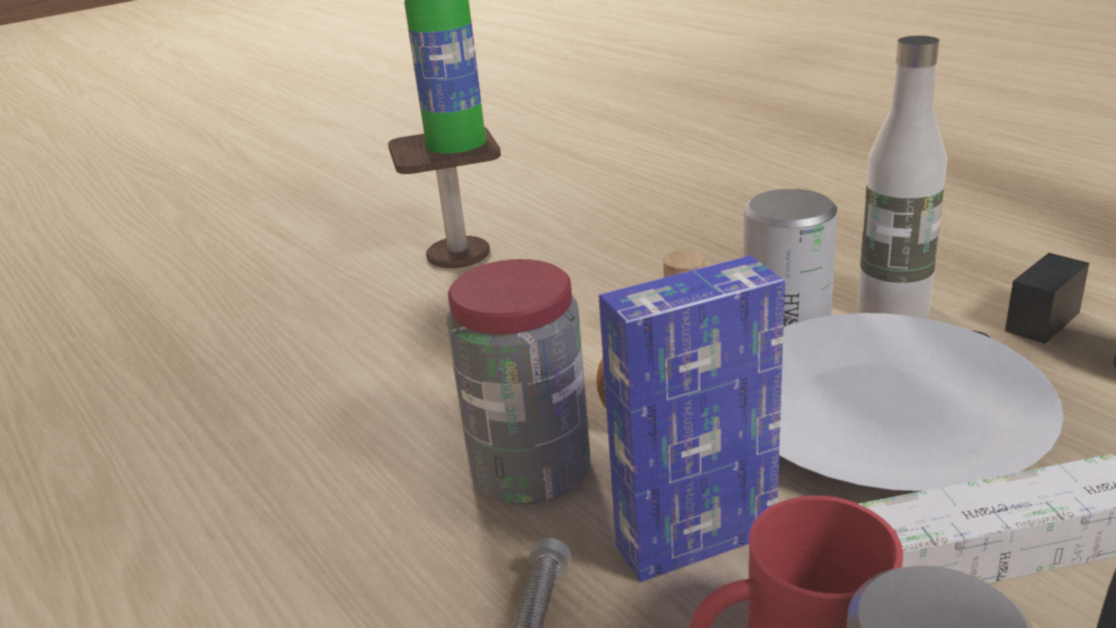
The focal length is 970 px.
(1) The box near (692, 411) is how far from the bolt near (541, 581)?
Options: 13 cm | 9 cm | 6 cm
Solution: 13 cm
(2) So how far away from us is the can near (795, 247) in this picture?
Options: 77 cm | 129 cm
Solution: 77 cm
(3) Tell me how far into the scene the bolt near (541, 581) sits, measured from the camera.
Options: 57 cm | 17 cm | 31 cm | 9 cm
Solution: 57 cm
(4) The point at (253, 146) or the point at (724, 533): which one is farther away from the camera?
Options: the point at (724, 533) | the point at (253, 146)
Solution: the point at (253, 146)
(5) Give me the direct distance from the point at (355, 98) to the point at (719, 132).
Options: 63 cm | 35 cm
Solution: 63 cm
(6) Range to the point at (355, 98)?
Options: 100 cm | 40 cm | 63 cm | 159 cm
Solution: 159 cm
